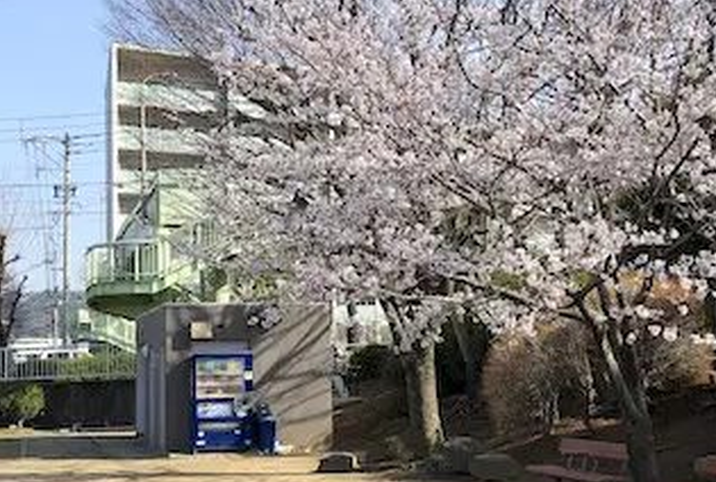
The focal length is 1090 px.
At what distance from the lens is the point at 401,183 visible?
992 cm

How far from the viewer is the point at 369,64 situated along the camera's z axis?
10.0 meters

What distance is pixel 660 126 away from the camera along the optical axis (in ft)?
29.2

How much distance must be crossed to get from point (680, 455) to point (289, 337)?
9.21 metres

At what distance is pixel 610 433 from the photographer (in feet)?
49.4

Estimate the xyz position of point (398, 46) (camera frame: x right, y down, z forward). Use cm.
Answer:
(41, -194, 1110)

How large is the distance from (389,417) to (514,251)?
13.1m

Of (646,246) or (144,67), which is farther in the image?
(144,67)

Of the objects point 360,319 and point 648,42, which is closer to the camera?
point 648,42

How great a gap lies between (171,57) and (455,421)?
8.26 m

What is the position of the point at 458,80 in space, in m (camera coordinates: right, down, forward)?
(0.92, -1.48, 10.25)

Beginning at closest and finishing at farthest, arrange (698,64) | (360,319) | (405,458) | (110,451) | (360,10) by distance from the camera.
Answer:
(698,64) < (360,10) < (405,458) < (110,451) < (360,319)

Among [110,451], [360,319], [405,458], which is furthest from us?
[360,319]

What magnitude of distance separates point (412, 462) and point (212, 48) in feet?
23.1

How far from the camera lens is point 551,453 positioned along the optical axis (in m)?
15.0

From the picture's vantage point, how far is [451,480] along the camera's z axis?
1417 cm

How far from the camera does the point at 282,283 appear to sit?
14905 millimetres

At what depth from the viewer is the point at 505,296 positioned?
388 inches

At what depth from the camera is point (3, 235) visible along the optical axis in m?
48.2

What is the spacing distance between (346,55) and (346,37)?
181 mm

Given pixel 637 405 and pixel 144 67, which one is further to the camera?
pixel 144 67

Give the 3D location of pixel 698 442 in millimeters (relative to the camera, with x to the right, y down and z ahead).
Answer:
(4277, 2528, 13715)

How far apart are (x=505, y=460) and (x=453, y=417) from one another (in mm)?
6510
